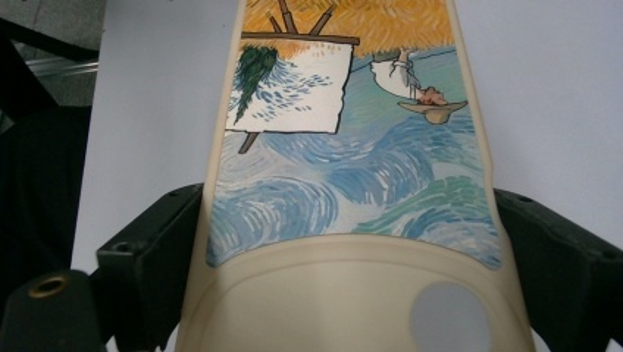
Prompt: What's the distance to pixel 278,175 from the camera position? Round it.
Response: 8 cm.

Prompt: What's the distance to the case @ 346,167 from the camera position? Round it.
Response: 8 cm.

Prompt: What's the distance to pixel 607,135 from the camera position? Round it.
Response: 21 cm.

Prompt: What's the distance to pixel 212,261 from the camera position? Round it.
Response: 7 cm.

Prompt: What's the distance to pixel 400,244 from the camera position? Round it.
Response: 7 cm.

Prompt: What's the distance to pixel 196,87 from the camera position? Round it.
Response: 24 cm.

